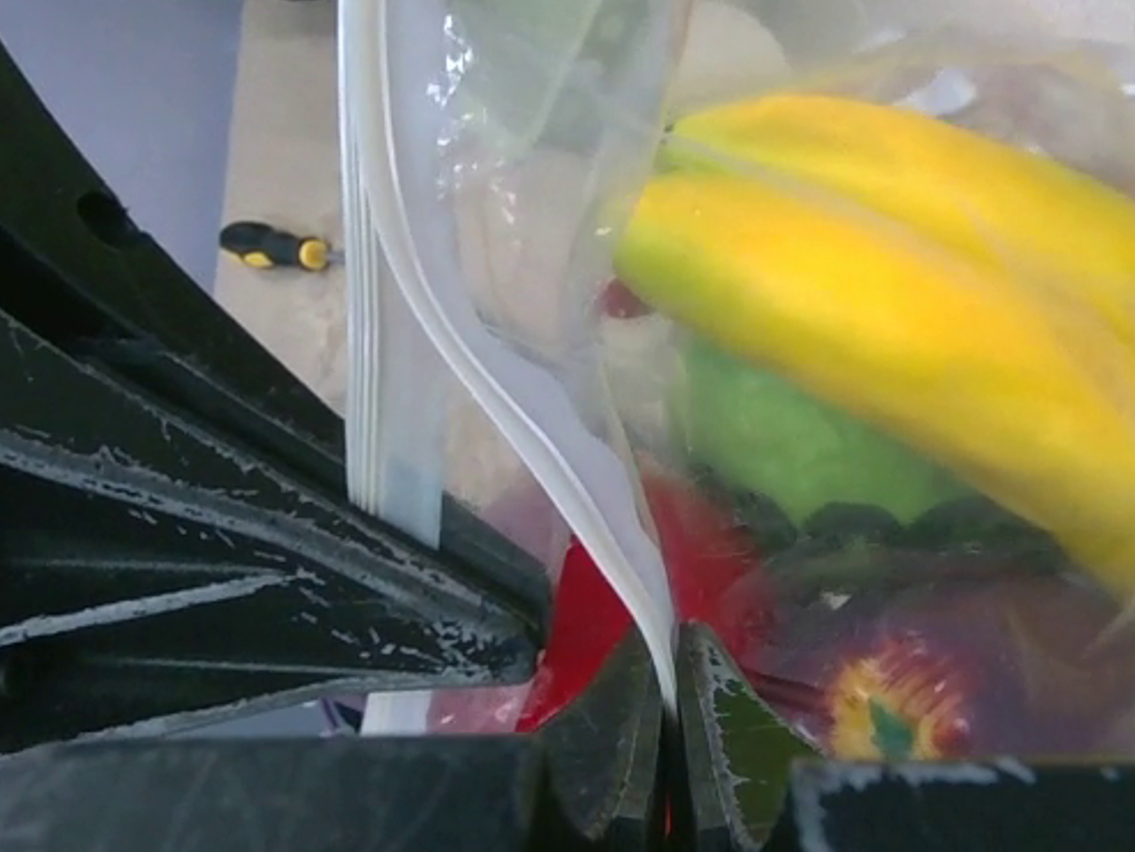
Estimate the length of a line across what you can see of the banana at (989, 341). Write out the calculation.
True size ≈ 3.7 cm
Opposite edges: (921, 451), (1030, 277)
Size in pixels = √((1030 - 921)² + (451 - 277)²) = 205 px
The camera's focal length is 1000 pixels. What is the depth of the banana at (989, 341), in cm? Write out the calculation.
Distance = focal length × true size / size in pixels = 1000 × 3.7 / 205 = 18.0 cm
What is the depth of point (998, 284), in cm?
17.7
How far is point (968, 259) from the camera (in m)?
0.178
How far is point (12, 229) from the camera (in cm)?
11.5
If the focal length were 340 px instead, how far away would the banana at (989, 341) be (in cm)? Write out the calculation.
Distance = focal length × true size / size in pixels = 340 × 3.7 / 205 = 6.1 cm
